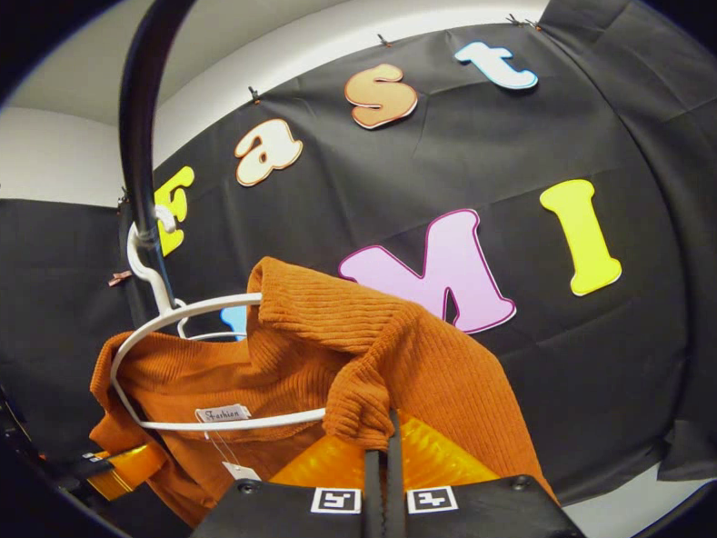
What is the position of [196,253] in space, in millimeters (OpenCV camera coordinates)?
(-522, -60, 835)

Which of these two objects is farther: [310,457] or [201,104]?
[201,104]

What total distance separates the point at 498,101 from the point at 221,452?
0.946 meters

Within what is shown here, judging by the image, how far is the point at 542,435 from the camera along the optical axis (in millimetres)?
493

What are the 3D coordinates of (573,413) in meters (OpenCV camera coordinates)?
(0.513, 0.400, 0.475)

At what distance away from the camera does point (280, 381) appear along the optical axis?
15.9 cm

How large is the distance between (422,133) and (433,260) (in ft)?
1.240

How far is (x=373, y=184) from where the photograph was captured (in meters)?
0.673

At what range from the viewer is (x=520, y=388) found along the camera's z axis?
1.699 ft

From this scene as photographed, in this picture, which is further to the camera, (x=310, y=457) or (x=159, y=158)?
(x=159, y=158)

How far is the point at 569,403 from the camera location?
0.482 m

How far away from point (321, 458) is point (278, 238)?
700mm

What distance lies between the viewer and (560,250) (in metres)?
0.521

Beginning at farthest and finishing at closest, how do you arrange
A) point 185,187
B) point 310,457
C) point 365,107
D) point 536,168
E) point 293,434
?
point 185,187, point 365,107, point 536,168, point 293,434, point 310,457

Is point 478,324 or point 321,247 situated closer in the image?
point 478,324

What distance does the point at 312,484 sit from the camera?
0.070 m

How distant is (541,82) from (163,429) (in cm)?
113.8

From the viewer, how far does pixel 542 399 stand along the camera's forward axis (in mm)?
502

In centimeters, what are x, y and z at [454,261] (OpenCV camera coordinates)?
(20.1, -1.9, 58.5)

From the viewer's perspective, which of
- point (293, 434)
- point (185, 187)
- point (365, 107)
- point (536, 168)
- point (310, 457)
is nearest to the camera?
point (310, 457)

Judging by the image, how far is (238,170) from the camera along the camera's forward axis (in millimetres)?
816

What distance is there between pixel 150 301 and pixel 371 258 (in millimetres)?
880

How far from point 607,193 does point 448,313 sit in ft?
1.740
